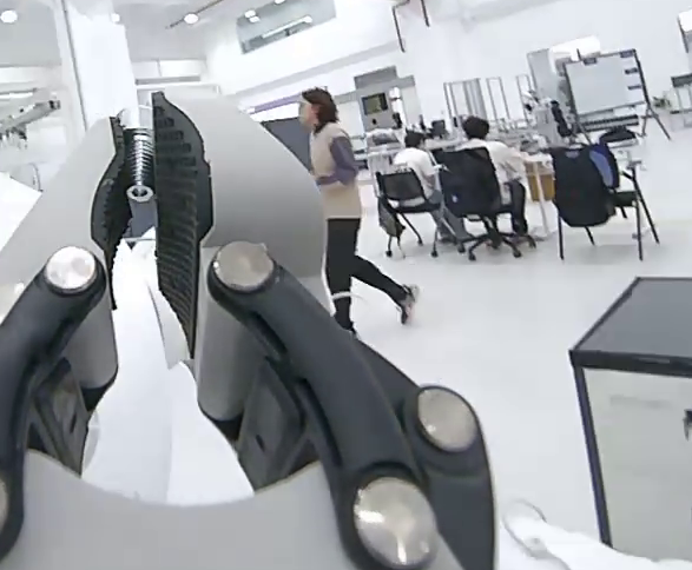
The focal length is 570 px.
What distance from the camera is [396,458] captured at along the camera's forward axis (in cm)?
7.3

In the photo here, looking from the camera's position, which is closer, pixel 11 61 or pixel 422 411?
pixel 422 411

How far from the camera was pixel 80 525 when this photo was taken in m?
0.061

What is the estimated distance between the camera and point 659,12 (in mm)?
5880

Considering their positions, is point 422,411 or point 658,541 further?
point 658,541

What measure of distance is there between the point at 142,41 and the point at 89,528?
670.6 centimetres

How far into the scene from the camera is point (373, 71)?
6356 millimetres

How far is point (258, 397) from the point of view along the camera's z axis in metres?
0.094

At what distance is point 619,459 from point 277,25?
6.156m

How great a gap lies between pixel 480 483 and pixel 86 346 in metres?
0.056

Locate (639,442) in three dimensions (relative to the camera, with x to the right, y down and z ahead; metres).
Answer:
(0.360, 0.193, 0.882)

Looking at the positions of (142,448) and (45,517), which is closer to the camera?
(45,517)

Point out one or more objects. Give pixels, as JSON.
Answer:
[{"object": "small threaded metal bolt", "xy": [137, 173]}]

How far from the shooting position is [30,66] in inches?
179.64

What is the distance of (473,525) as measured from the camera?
0.076m

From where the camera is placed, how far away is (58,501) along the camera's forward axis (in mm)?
62

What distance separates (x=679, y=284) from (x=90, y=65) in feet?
14.099

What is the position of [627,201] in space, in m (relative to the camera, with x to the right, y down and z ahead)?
(1.354, -0.409, 3.144)
